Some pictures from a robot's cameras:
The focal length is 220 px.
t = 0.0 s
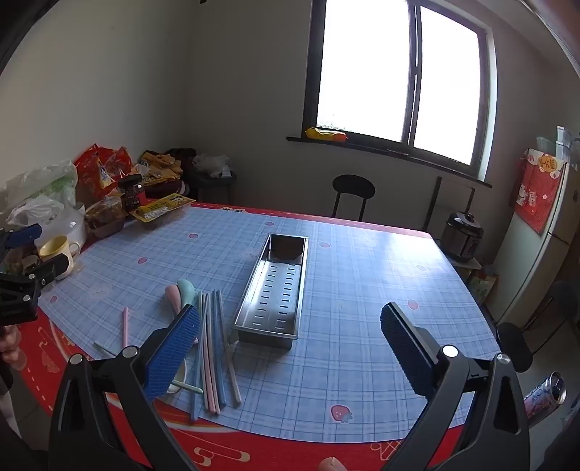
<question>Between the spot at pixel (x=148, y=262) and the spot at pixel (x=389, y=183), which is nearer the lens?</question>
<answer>spot at pixel (x=148, y=262)</answer>
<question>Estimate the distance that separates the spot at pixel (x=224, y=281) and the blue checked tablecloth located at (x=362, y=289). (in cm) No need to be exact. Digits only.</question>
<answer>28</answer>
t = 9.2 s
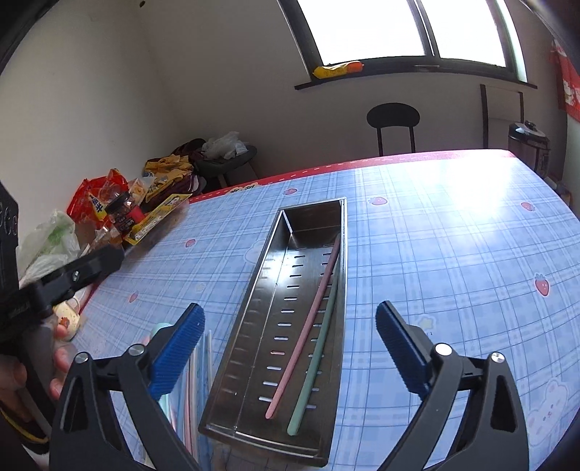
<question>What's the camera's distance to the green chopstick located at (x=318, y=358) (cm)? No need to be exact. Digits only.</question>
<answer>17</answer>
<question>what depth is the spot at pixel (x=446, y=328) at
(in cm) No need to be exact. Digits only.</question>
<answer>15</answer>
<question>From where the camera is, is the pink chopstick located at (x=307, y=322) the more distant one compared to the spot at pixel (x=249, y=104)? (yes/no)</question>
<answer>No</answer>
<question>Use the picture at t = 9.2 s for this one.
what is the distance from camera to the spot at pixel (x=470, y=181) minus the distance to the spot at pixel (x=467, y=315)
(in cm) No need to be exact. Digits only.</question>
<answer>13</answer>
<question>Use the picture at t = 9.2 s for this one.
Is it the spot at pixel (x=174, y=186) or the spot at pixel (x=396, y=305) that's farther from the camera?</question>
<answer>spot at pixel (x=174, y=186)</answer>
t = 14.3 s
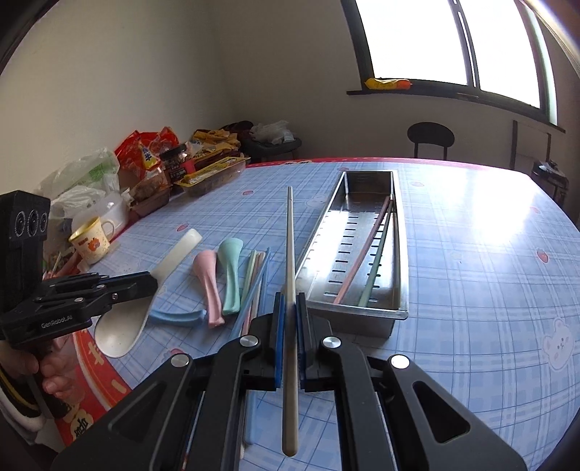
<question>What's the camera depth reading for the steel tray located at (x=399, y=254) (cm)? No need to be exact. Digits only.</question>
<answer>18</answer>
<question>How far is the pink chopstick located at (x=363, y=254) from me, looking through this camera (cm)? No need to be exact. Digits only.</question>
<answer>24</answer>
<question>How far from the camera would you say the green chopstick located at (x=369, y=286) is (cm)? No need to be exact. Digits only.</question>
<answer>20</answer>
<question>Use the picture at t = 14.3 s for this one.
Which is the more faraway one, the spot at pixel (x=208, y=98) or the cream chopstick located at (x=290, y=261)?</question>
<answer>spot at pixel (x=208, y=98)</answer>
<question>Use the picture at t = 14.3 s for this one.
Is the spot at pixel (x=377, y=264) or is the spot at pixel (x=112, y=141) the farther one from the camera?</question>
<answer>spot at pixel (x=112, y=141)</answer>
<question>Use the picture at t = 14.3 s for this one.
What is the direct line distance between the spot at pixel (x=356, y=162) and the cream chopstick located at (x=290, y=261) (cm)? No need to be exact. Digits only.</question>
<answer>44</answer>
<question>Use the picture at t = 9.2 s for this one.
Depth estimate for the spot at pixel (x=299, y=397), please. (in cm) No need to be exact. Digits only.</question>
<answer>15</answer>
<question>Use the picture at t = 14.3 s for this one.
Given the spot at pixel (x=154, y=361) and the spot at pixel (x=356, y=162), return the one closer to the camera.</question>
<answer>spot at pixel (x=154, y=361)</answer>
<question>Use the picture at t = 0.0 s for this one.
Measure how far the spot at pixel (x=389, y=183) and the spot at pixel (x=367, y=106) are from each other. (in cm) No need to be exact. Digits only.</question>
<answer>54</answer>
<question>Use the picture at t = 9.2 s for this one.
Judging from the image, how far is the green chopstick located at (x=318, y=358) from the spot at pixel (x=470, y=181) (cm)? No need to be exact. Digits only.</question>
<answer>37</answer>
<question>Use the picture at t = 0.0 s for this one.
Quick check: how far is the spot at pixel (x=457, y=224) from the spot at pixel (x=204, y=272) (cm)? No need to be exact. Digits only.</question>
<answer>133</answer>
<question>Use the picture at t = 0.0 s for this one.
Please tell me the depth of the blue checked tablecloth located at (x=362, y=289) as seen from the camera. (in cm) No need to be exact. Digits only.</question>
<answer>43</answer>
